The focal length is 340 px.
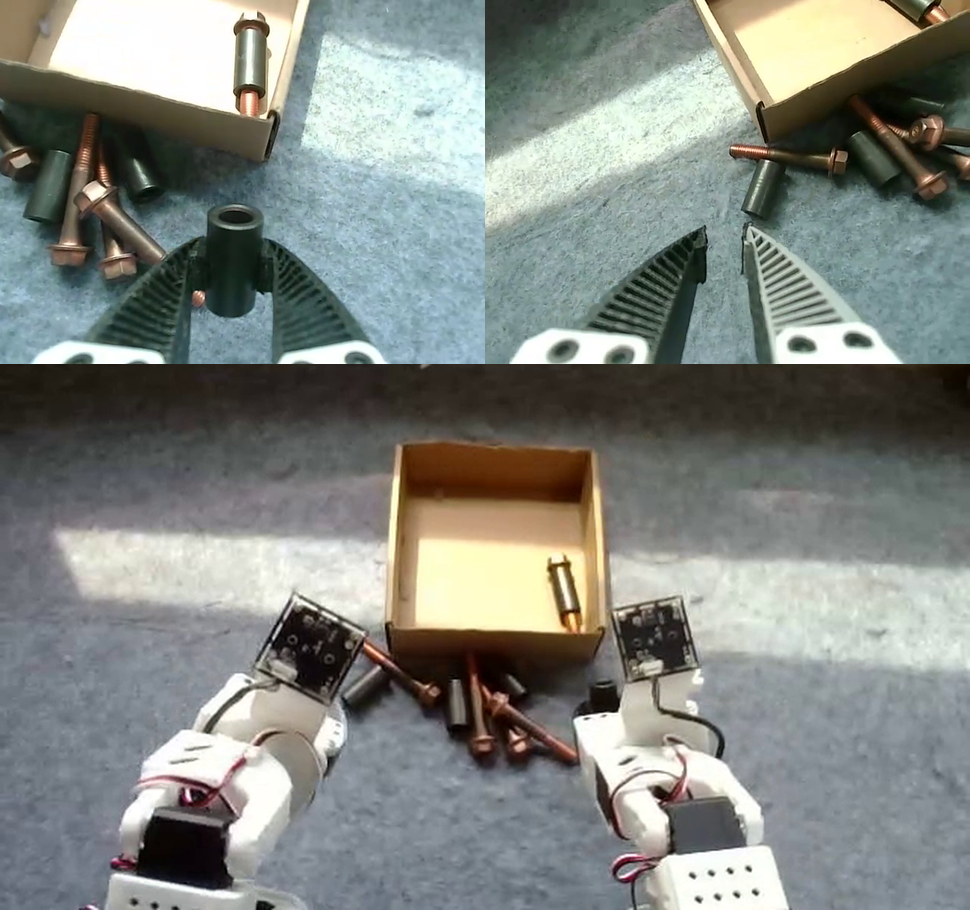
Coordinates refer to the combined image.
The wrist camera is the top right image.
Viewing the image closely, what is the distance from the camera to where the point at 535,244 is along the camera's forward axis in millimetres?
251

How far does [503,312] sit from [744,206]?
0.188m

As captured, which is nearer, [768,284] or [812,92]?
[768,284]

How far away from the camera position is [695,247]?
0.118 metres

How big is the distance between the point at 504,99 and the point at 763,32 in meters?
0.236

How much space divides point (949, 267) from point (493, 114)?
365mm

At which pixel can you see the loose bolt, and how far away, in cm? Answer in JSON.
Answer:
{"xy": [788, 157], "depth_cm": 21.3}

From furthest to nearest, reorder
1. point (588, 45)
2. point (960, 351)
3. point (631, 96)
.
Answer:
point (588, 45) > point (631, 96) > point (960, 351)

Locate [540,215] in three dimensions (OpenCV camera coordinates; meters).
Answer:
(-0.140, 0.026, 0.258)

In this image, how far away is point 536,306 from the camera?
0.236 meters

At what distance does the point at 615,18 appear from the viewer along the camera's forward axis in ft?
0.997

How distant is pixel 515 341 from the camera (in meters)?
0.232

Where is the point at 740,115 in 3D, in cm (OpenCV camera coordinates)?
(0.9, -4.7, 24.2)

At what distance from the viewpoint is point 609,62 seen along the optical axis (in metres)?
0.289

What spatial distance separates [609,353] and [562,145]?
0.780 feet

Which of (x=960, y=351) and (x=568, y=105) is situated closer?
(x=960, y=351)

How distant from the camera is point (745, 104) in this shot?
0.774 ft

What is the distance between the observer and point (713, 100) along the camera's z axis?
25.1cm
